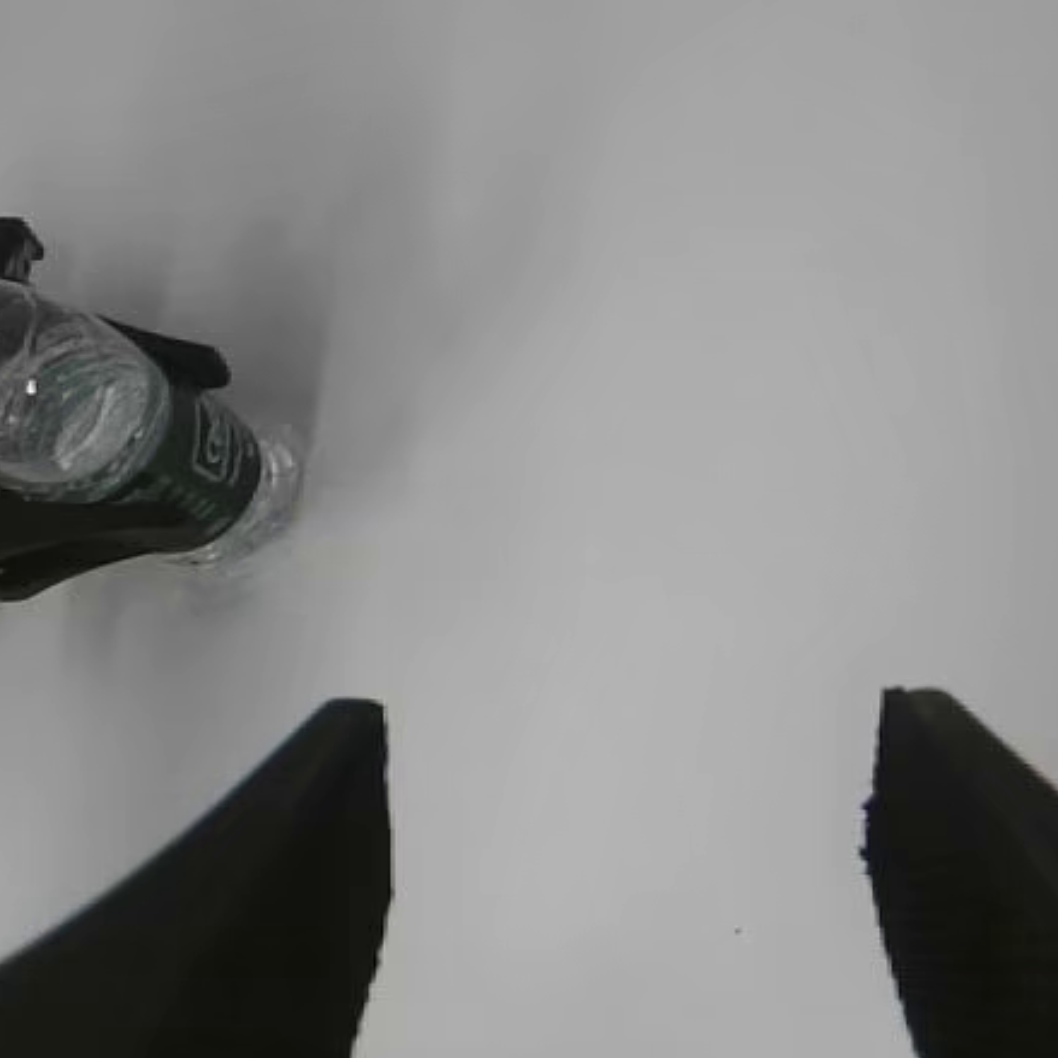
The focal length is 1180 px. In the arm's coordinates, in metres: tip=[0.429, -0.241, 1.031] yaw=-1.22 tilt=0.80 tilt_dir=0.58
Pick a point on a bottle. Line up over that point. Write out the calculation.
Bottle: pixel (97, 435)
Where the gripper would land: (821, 901)
Gap right in the picture ≈ -0.195 m
Gap up in the picture ≈ 0.132 m
Picture right, in the arm's axes = (cos(yaw), sin(yaw)) = (cos(-1.22), sin(-1.22)) = (0.344, -0.939)
Picture up, in the arm's axes = (-sin(yaw), cos(yaw)) = (0.939, 0.344)
Move = gap right × picture right + gap up × picture up = -0.195 × (0.344, -0.939) + 0.132 × (0.939, 0.344) = (0.057, 0.229) m
Goal = tip + move = (0.429, -0.241) + (0.057, 0.229) = (0.486, -0.012) m
Distance to move = √(0.057² + 0.229²) = 0.236 m
Lined up already (within 0.02 m)? 0.236 ≥ 0.02, so no
